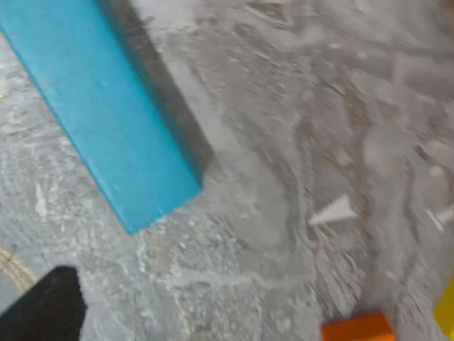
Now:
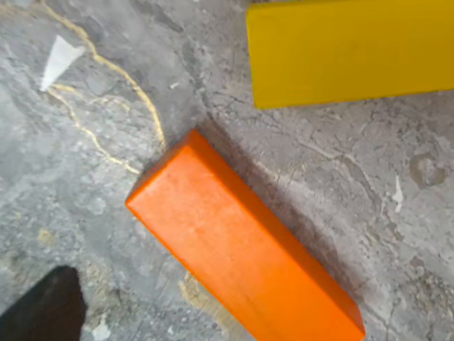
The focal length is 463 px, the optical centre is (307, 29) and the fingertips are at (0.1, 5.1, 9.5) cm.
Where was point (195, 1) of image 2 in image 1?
[439, 230]
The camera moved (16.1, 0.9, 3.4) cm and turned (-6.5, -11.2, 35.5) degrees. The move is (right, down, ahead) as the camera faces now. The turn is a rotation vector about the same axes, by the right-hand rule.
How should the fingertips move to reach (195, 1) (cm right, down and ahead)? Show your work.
Match in image 1: (439, 230)
Lens distortion: small
Without the rotation = (439, 230) rotated by (6.5, 11.2, -35.5) degrees = (619, 42)
Parallax in x = 619 − 195 = 424 px
Pixels from centre = 619 − 307 = 312 px
Depth = (focal length × move right − pixels from centre × move ahead) / parallax = (463 × 16.1 − 312 × 3.4) / 424 = (7454.3 − 1060.8) / 424 = 6393.5 / 424 = 15.1 cm
Right of the camera = (x − centre x) × depth / focal length = (195 − 307) × 15.1 / 463 = -3.7 cm
Down from the camera = (y − centre y) × depth / focal length = (1 − 29) × 15.1 / 463 = -0.9 cm
Offset = (right, down, depth) − fingertips = (-3.7, -0.9, 15.1) − (0.1, 5.1, 9.5) = (-3.8, -6.0, 5.6) cm
Is that point where the fingertips would close? no
